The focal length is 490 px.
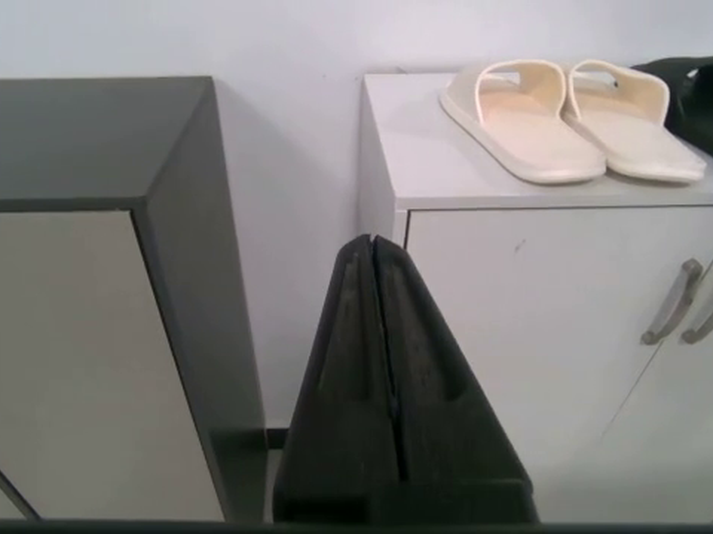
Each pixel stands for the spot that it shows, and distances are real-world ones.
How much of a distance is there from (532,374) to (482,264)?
11.4cm

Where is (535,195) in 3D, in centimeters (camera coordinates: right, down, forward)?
(8.9, -3.6, 24.7)

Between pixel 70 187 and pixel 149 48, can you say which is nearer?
pixel 70 187

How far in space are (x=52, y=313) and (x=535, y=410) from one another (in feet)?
1.115

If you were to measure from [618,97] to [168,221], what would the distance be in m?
0.296

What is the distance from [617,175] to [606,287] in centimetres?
6.8

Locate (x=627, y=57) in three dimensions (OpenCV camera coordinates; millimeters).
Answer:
(217, -169, 398)

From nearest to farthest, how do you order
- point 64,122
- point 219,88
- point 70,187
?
point 70,187
point 64,122
point 219,88

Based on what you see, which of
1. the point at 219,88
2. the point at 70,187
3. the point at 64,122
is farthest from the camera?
the point at 219,88

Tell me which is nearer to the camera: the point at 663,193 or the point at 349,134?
the point at 663,193

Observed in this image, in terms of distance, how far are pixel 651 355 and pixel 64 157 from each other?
0.392 m

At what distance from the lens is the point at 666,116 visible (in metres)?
0.313

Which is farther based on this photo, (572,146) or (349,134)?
(349,134)

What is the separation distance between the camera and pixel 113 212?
0.241 meters

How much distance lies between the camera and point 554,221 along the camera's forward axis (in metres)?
0.257

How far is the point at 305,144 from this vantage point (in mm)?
423

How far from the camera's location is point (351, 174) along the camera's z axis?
17.54 inches

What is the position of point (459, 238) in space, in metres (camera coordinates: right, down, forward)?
(0.055, -0.015, 0.261)

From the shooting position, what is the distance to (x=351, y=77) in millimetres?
390

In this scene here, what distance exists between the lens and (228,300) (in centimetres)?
44.1

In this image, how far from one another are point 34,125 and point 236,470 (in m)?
0.363

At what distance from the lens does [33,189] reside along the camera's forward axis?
24.2 cm

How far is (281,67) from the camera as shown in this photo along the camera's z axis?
0.381m
